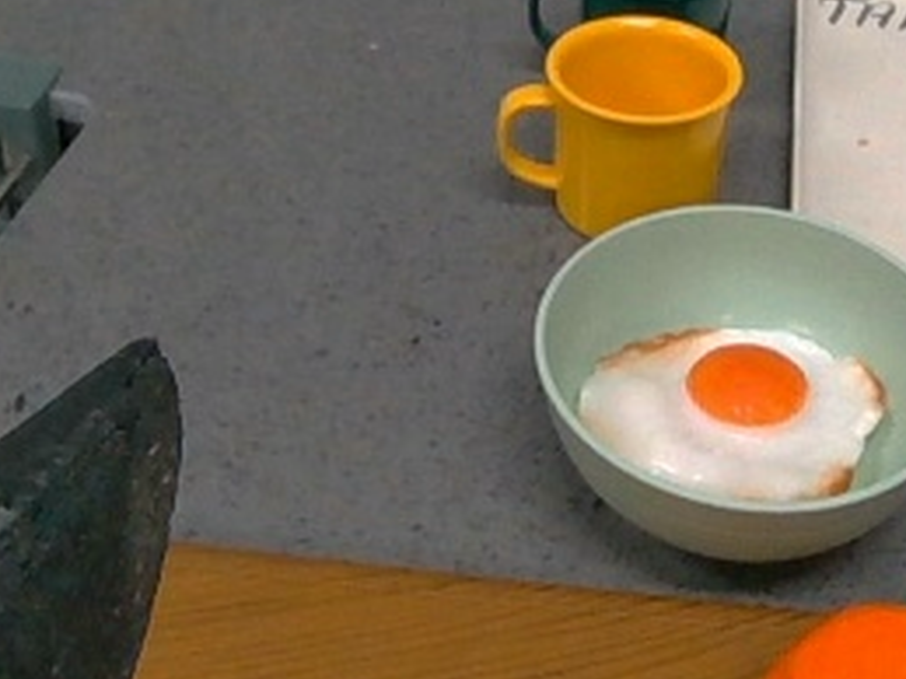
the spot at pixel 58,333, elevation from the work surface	0.0 cm
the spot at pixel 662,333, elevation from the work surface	2.4 cm
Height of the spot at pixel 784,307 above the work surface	3.2 cm
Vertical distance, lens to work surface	34.7 cm
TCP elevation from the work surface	27.6 cm
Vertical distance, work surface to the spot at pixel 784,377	2.9 cm
